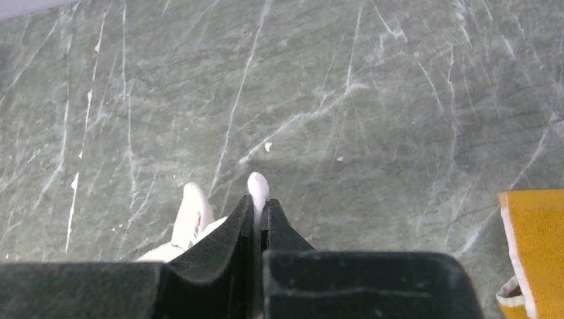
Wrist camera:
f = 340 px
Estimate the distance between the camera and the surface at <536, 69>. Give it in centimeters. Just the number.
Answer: 29.6
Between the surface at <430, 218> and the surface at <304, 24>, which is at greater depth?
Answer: surface at <304, 24>
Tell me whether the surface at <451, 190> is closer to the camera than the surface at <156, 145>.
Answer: Yes.
